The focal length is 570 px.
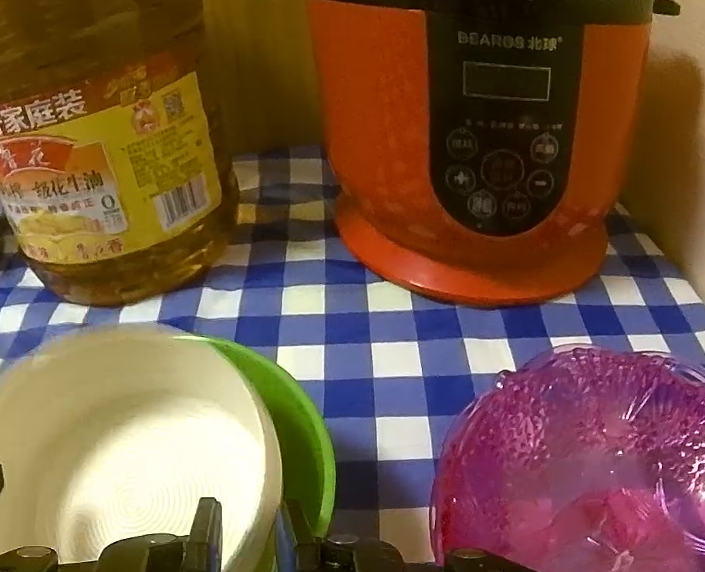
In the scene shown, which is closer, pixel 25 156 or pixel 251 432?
pixel 251 432

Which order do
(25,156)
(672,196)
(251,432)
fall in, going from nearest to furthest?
(251,432), (25,156), (672,196)

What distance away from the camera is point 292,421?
0.599 feet

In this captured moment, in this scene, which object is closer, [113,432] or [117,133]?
[113,432]

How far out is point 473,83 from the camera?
269mm

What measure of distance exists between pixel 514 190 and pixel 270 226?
20.7 cm

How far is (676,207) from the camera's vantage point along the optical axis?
40.3 centimetres

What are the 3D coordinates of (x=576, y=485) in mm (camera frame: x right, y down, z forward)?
(107, 87, 244)

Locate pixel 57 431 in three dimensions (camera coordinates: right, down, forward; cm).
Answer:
(-10.0, 4.8, 17.5)

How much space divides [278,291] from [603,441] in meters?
0.225

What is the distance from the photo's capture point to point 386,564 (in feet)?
0.276

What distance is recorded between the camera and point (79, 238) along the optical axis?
0.334m

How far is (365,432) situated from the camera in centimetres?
28.9

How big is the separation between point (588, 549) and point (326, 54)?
29.3 cm

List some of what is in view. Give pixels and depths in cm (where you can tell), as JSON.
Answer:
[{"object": "green bowl", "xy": [303, 429], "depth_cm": 17.8}, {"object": "pink transparent bowl", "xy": [627, 506]}, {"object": "white bowl", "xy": [126, 452], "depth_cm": 18.2}]

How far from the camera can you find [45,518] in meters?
0.165

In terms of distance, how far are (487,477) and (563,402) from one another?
0.056 metres

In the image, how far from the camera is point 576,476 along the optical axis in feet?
0.808
